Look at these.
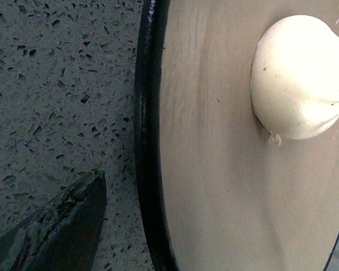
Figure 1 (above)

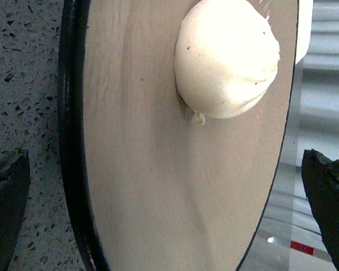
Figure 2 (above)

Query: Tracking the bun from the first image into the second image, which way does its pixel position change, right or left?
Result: left
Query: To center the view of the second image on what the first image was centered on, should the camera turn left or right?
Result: left
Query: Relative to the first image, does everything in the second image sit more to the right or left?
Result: left
